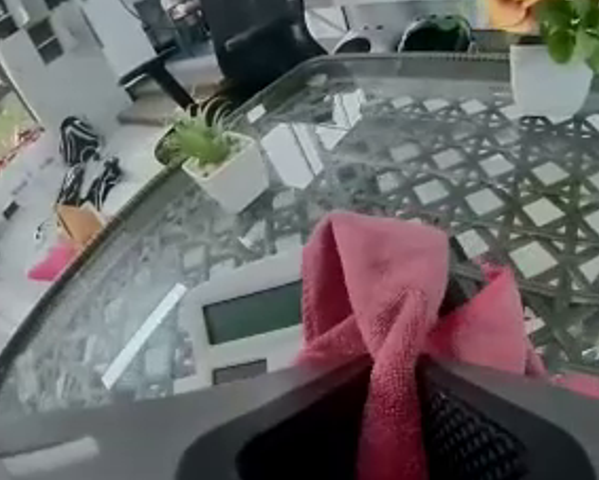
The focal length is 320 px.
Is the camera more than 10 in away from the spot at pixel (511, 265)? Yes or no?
no

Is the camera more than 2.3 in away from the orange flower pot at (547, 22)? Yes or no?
yes

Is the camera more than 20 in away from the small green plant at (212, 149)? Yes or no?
no

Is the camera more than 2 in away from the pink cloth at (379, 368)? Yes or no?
yes

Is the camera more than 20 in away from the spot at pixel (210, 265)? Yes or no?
no

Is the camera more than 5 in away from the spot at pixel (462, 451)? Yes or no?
no

